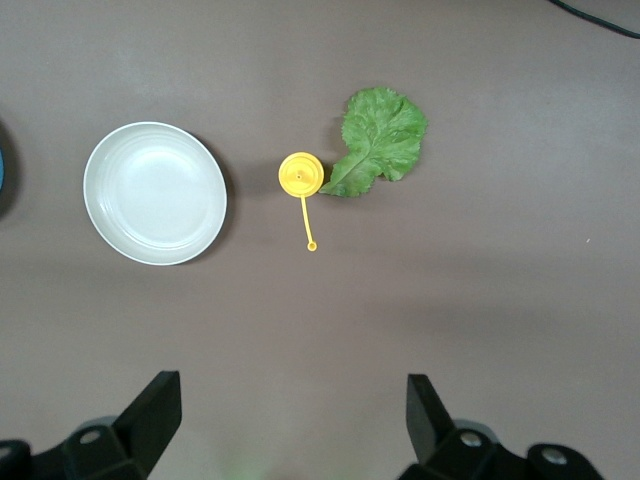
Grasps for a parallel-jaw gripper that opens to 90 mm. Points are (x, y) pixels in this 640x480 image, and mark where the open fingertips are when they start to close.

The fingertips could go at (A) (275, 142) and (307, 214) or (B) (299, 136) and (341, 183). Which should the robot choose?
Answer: A

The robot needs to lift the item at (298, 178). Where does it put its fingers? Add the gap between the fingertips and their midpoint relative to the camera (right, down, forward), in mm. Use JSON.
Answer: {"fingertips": [[282, 149], [321, 199]], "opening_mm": 68, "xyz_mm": [-22, -73, 425]}

